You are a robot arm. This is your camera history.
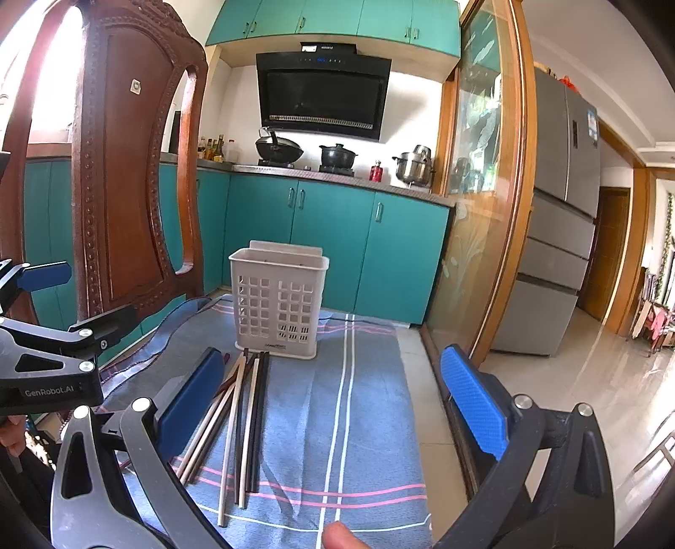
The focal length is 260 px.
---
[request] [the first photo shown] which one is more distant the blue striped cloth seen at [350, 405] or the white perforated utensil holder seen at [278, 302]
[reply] white perforated utensil holder
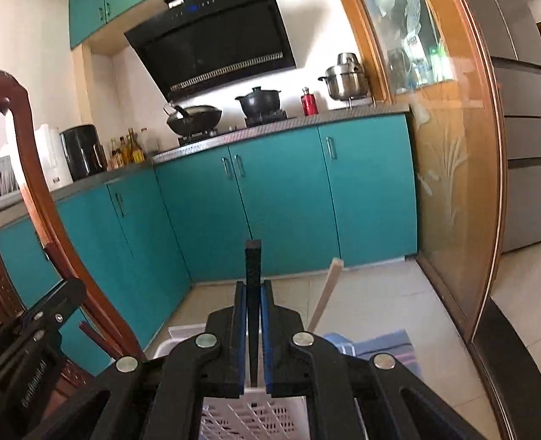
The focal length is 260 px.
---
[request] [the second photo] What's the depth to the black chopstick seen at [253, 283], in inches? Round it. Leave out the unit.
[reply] 5
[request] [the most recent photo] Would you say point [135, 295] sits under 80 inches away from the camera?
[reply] yes
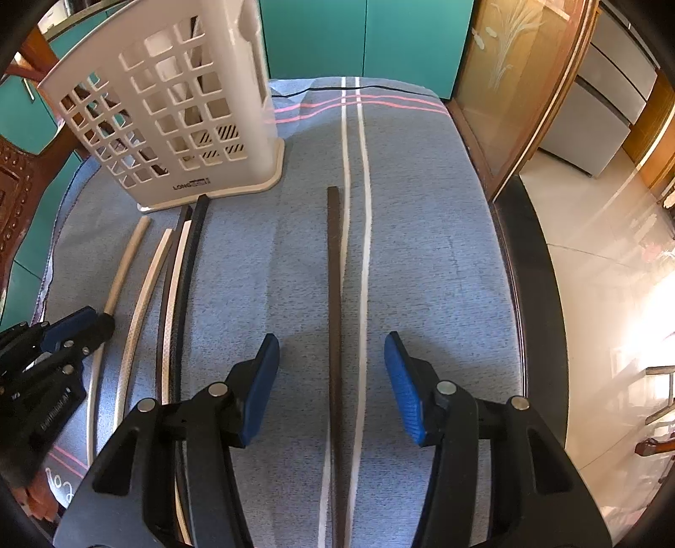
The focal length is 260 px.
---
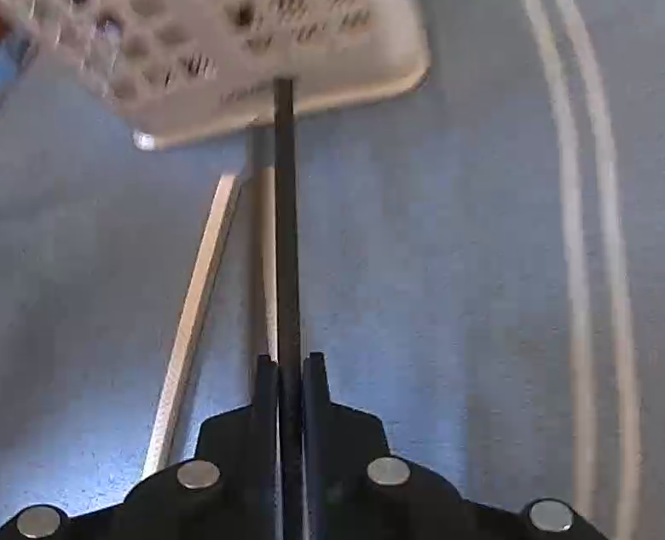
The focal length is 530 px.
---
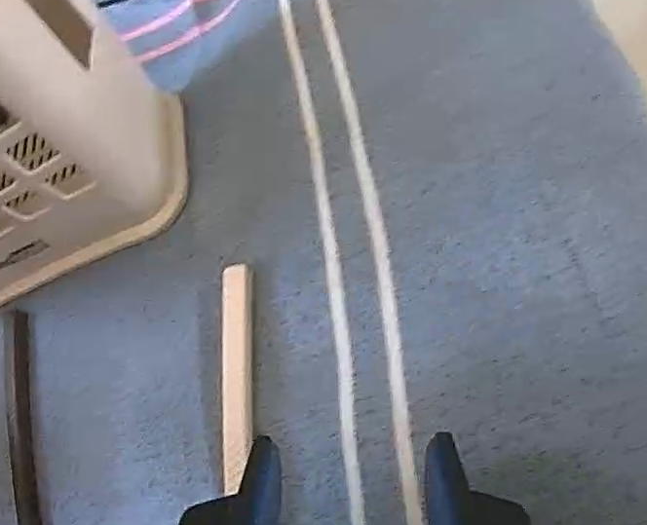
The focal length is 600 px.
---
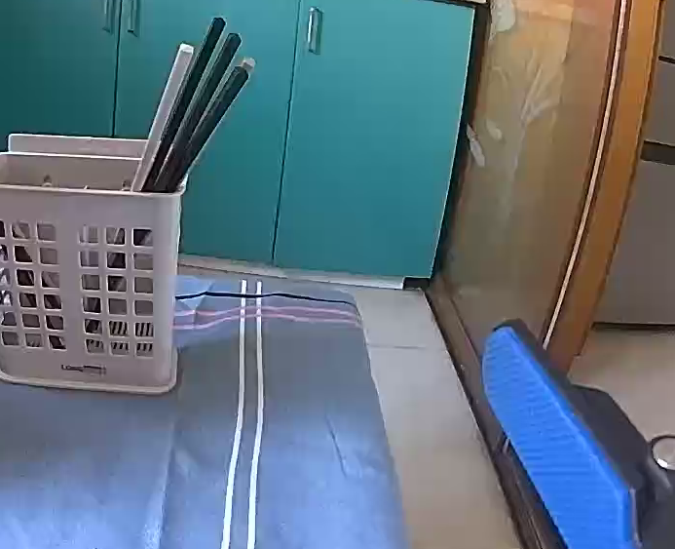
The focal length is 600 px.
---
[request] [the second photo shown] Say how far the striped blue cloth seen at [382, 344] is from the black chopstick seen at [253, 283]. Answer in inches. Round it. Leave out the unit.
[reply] 12
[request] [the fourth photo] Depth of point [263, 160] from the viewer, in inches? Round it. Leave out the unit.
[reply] 8
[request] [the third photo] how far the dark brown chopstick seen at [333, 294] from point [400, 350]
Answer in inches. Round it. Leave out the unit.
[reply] 2
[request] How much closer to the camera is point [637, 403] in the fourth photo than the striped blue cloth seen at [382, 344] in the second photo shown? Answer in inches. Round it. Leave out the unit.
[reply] 8
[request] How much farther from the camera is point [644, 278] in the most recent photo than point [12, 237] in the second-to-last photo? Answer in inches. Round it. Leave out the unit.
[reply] 50
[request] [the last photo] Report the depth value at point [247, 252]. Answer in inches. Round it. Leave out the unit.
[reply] 60
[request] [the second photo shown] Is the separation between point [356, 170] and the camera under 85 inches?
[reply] yes
